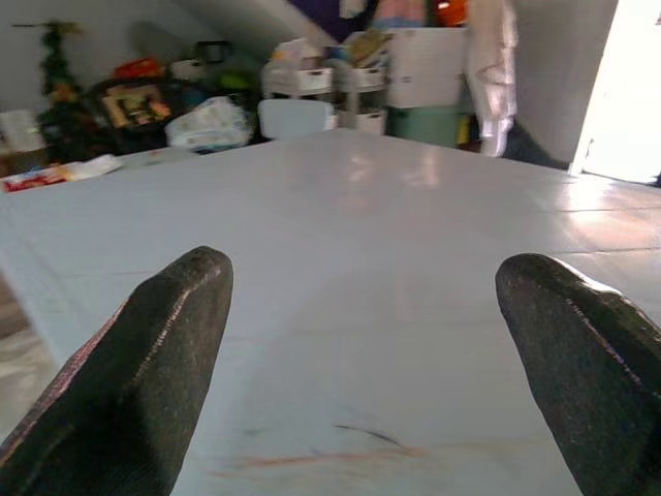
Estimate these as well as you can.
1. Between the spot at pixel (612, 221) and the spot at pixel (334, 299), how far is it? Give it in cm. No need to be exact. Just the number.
39
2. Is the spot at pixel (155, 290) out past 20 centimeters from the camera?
No
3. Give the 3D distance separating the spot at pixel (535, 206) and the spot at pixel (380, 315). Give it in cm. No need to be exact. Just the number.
35
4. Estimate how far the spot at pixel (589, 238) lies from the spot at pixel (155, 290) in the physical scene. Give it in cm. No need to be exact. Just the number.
52
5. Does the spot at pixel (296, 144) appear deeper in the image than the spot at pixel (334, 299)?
Yes
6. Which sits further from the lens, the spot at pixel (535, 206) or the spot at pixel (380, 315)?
spot at pixel (535, 206)
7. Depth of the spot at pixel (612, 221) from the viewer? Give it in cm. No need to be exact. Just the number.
52
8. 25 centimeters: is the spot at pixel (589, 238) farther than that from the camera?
Yes
